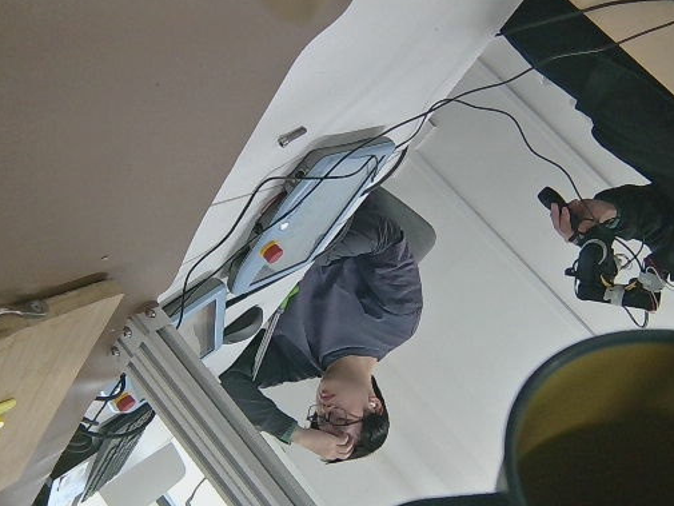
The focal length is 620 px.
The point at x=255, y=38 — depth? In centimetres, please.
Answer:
Approximately 35.6 cm
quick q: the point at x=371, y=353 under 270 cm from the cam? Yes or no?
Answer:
Yes
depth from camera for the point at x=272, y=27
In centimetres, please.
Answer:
Approximately 36.1 cm
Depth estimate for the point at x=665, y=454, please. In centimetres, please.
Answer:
Approximately 16.5 cm
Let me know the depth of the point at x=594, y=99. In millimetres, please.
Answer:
Approximately 1193 mm
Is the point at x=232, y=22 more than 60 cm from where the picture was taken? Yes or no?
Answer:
No
